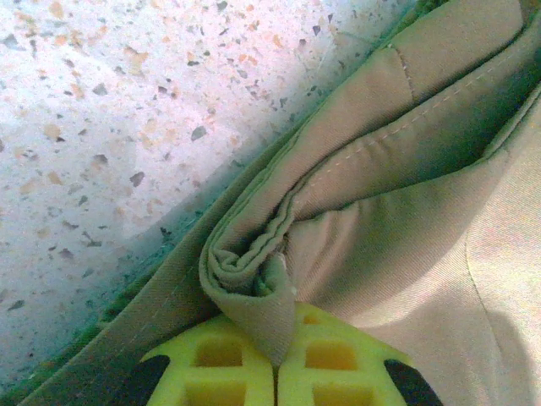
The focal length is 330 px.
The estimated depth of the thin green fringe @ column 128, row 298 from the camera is eight centimetres.
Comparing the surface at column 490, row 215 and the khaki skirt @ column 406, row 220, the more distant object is the surface at column 490, row 215.
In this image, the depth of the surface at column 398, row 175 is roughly ten centimetres.
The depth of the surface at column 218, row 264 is seven centimetres.
